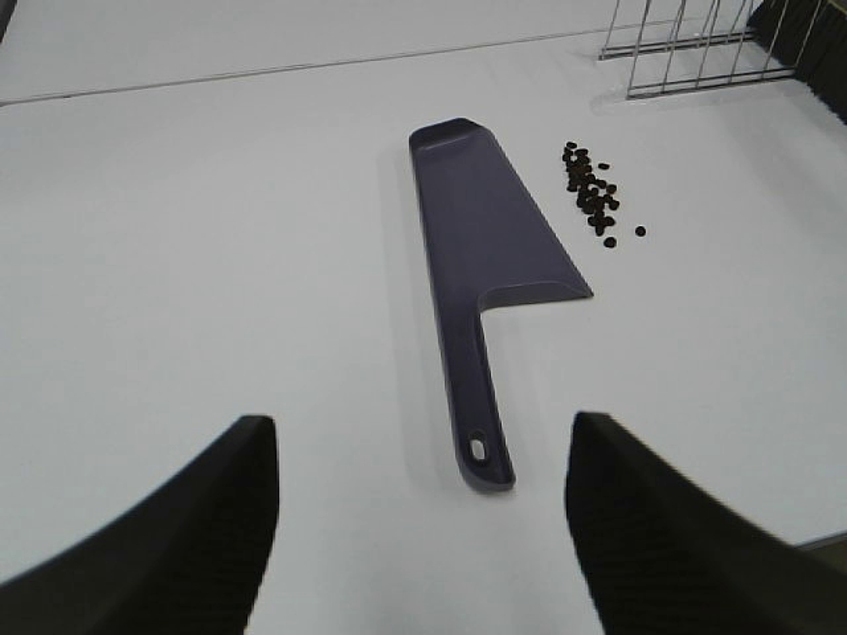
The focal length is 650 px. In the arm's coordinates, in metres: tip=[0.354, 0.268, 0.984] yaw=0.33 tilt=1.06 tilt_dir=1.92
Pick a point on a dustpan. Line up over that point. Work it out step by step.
Dustpan: at (483, 250)
Going straight down, the gripper lands: below the image
Offset right in the image ≈ 0.044 m
Offset up in the image ≈ 0.286 m
Image right, in the arm's axes = (cos(yaw), sin(yaw)) = (cos(0.33), sin(0.33)) = (0.946, 0.324)
Image up, in the arm's axes = (-sin(yaw), cos(yaw)) = (-0.324, 0.946)
Move = offset right * image right + offset up * image up = 0.044 * (0.946, 0.324) + 0.286 * (-0.324, 0.946) = (-0.051, 0.285) m
Goal = tip + move = (0.354, 0.268) + (-0.051, 0.285) = (0.303, 0.553) m
Distance to move = sqrt((-0.051)^2 + 0.285^2) = 0.290 m
Lined up already (within 0.02 m)? 0.290 >= 0.02, so no
